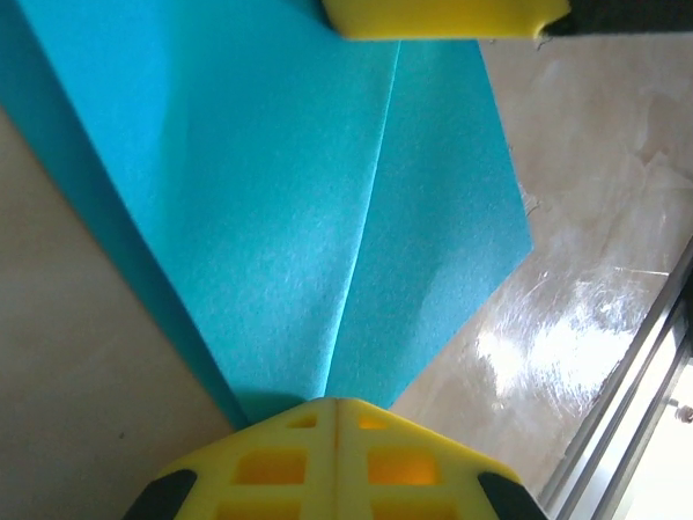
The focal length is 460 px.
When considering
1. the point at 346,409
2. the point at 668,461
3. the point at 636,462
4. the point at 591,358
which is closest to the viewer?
the point at 346,409

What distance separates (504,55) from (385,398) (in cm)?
9.4

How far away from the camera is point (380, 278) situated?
0.328 ft

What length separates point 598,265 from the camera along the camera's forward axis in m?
0.173

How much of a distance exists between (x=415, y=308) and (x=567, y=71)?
9.4 cm

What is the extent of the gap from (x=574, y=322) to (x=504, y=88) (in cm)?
9.0

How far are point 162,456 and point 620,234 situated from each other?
182mm

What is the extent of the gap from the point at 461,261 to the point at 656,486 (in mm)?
229

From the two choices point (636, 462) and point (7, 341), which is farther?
point (636, 462)

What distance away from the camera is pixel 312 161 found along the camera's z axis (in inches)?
3.34

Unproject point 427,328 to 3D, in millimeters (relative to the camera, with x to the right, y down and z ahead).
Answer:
(20, 17, 111)

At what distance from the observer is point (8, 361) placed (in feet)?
0.196

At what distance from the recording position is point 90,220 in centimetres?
6.4

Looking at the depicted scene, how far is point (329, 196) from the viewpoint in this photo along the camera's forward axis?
88 millimetres

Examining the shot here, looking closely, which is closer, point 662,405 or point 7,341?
point 7,341

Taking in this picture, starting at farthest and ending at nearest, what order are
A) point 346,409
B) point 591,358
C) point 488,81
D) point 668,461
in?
point 668,461 > point 591,358 > point 488,81 > point 346,409

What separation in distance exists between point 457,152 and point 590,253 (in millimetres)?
87

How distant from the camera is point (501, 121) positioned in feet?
0.405

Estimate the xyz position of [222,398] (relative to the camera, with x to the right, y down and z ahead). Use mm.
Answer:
(-22, 25, 81)

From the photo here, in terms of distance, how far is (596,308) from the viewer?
0.177 m

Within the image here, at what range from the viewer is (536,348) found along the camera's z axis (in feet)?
0.493

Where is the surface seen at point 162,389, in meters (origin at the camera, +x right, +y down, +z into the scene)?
(-0.030, 0.021, 0.074)

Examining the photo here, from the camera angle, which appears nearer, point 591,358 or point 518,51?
point 518,51
